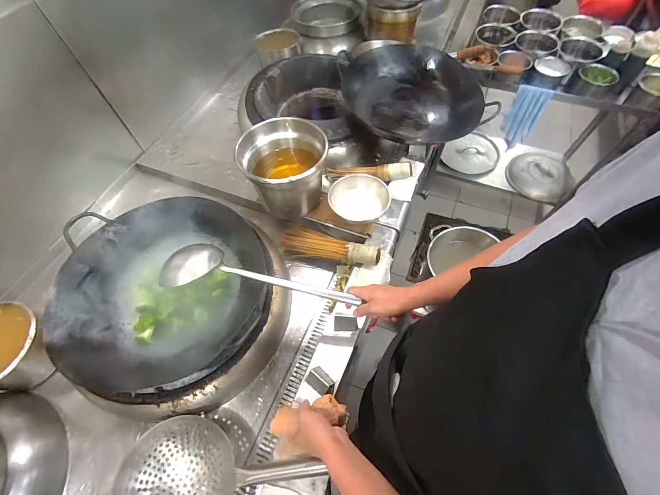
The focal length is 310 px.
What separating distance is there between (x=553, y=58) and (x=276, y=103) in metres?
1.04

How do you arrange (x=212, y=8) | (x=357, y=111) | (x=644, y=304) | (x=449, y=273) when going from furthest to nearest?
(x=212, y=8), (x=357, y=111), (x=449, y=273), (x=644, y=304)

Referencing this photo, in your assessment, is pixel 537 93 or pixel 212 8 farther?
pixel 212 8

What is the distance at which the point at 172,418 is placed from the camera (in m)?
0.65

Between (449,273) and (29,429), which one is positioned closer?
(449,273)

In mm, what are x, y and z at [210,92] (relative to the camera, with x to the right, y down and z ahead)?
(-513, -666, 1342)

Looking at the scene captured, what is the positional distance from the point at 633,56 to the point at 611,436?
148.7 centimetres

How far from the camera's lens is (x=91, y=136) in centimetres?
110.2

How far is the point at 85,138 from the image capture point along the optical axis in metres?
1.10

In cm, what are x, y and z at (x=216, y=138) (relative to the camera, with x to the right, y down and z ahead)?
(-44.1, -42.4, 120.8)

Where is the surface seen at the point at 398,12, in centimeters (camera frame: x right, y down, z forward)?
(27.2, -93.1, 123.7)

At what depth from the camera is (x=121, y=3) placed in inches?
40.95

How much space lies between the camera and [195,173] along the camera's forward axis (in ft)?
3.43

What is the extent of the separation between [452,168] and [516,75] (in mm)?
640

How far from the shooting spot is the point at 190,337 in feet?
2.17

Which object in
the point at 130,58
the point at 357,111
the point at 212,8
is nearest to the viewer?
the point at 357,111

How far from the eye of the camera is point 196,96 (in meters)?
1.35

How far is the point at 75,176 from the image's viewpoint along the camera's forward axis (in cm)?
99.3

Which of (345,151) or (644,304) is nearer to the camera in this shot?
(644,304)

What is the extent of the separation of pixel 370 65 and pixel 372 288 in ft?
2.75

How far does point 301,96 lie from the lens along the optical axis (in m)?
1.27

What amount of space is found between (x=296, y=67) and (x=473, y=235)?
0.91 meters

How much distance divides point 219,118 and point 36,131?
58.0cm
